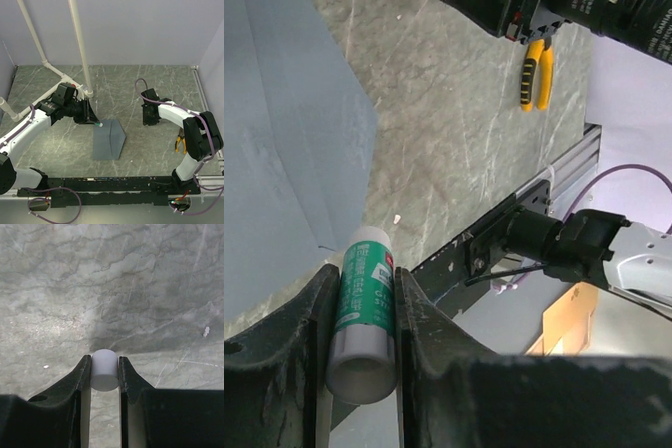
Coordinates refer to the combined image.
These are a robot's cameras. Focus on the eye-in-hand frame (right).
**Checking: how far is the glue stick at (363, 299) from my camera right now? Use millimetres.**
120 millimetres, roughly.

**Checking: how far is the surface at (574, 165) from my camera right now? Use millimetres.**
717 millimetres, roughly.

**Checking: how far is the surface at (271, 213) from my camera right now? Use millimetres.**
287 millimetres, roughly.

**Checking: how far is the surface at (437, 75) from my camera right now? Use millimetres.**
391 millimetres, roughly.

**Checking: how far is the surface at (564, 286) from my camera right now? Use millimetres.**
874 millimetres, roughly.

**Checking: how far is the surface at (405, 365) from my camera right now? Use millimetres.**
86 millimetres, roughly.

